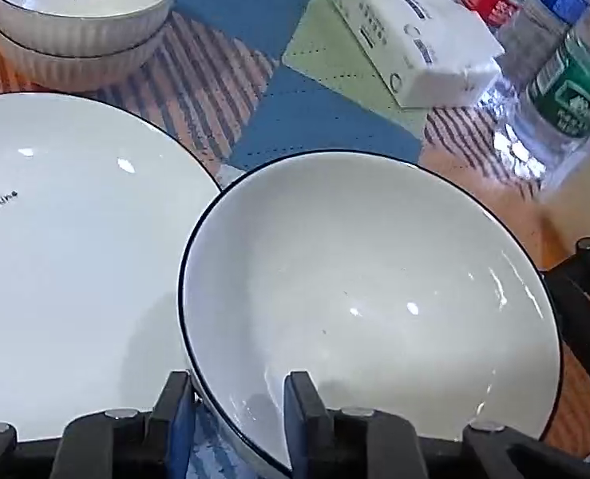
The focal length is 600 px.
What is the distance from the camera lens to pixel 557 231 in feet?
1.440

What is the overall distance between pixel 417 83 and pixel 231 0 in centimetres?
17.1

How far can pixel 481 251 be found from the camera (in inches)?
7.72

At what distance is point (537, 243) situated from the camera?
1.451 ft

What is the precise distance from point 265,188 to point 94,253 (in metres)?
0.153

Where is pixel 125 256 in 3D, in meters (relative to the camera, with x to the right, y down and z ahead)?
(-0.088, 0.009, 0.304)

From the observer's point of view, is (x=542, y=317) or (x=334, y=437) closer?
(x=334, y=437)

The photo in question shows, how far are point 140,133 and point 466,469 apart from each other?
26.8 centimetres

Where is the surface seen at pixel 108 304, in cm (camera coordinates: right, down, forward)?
(-9.3, 3.3, 29.0)

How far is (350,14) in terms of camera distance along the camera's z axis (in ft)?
1.624

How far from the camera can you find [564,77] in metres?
0.403

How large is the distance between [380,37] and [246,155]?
167 mm

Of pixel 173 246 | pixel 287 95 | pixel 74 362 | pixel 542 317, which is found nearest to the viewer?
pixel 542 317

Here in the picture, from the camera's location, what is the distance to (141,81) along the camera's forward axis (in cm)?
39.5

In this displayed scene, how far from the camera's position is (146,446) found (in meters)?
0.096

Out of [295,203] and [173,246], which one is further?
[173,246]

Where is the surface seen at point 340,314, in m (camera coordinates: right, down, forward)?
(0.015, 0.024, 0.192)

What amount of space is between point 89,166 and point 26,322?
9.4cm

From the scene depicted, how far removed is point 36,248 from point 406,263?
18.9 cm

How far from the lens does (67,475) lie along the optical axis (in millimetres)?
76

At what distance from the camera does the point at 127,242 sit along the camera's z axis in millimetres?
307

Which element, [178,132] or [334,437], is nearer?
[334,437]

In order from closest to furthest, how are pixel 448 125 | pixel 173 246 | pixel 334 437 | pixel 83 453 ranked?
1. pixel 83 453
2. pixel 334 437
3. pixel 173 246
4. pixel 448 125
